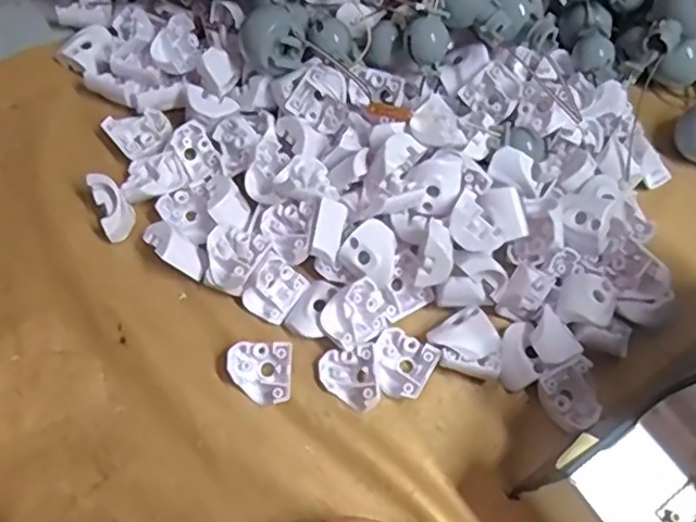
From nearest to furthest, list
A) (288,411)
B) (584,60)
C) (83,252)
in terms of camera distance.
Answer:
(288,411) < (83,252) < (584,60)

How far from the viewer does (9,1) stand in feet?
1.553

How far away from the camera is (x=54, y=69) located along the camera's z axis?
44.1cm

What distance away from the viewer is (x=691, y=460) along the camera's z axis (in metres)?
0.274

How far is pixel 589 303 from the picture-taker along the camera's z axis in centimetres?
36.1

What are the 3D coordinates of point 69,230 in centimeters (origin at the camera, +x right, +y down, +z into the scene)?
(-16.0, -1.8, 39.0)

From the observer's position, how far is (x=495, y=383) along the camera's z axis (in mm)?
366

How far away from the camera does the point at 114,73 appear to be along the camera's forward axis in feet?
1.367

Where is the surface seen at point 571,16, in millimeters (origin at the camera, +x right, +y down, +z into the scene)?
(148, -162, 451)

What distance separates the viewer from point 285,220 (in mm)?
372

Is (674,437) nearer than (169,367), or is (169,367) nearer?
(674,437)

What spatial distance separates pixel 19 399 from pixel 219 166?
0.167 metres

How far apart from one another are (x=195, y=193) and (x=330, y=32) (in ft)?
0.397

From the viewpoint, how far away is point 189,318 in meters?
0.369

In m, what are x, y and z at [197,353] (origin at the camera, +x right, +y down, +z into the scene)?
(-0.079, 0.049, 0.359)

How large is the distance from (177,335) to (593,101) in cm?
28.8

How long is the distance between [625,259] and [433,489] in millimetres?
167

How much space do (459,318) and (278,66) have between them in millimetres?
172

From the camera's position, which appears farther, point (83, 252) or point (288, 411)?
point (83, 252)

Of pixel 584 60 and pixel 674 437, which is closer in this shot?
pixel 674 437

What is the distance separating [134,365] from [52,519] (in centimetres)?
8.1

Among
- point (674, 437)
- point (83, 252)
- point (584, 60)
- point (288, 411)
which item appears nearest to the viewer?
point (674, 437)

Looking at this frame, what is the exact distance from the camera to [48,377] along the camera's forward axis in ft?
1.170
